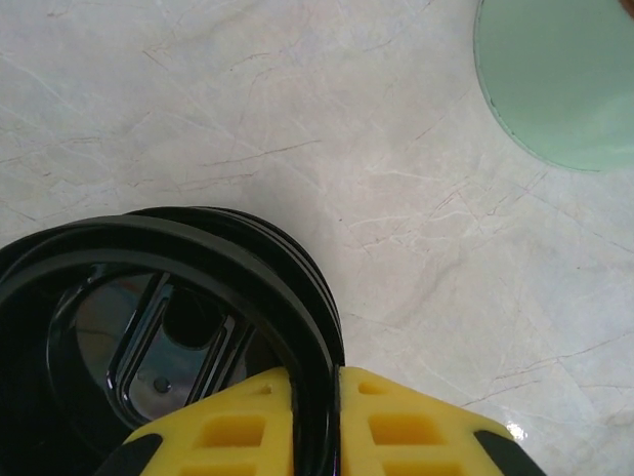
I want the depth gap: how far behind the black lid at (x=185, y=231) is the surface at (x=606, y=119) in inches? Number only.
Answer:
1.7
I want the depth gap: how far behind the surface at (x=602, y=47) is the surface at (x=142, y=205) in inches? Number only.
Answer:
2.0
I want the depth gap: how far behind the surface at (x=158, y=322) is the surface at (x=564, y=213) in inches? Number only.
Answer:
2.5
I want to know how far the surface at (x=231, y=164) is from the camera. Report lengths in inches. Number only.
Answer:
6.1
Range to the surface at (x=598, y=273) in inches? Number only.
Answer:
6.9
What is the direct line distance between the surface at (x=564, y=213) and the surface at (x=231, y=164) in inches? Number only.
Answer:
5.5
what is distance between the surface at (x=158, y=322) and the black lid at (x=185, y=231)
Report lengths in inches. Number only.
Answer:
1.7
